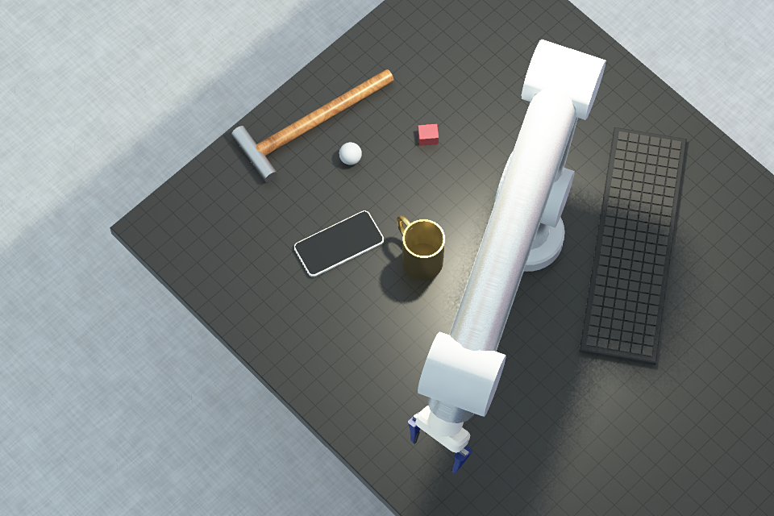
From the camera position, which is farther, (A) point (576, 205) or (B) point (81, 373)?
(B) point (81, 373)

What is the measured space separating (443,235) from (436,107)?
313mm

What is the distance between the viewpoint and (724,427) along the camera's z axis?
3265 mm

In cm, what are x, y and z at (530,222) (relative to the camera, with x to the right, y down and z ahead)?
(21.8, -5.5, 298.3)

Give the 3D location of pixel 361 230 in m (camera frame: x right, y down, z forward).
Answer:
(-0.044, -0.047, 3.402)

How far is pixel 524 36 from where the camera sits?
11.731ft

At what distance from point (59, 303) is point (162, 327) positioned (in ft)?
0.723

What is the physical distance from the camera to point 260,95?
13.835ft

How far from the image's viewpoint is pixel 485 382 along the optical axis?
289.6cm

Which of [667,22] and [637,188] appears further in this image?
[667,22]

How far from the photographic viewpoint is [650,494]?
321.6 cm

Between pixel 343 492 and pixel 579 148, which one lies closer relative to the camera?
pixel 579 148

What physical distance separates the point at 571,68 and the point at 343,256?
582 mm

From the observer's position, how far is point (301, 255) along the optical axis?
11.095 ft

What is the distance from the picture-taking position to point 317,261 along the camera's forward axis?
3.378m

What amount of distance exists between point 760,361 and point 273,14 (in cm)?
150.2

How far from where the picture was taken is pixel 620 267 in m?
3.370
